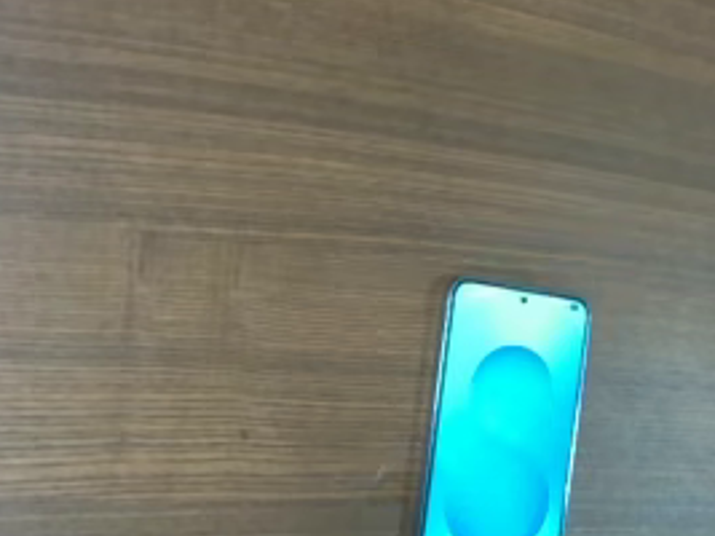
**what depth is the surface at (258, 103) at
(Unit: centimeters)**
36

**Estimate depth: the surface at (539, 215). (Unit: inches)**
16

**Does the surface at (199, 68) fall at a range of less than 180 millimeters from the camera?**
No.

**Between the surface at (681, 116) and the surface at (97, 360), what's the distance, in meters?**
0.29

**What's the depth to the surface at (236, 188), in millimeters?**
360

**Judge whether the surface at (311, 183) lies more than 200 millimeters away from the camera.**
Yes.

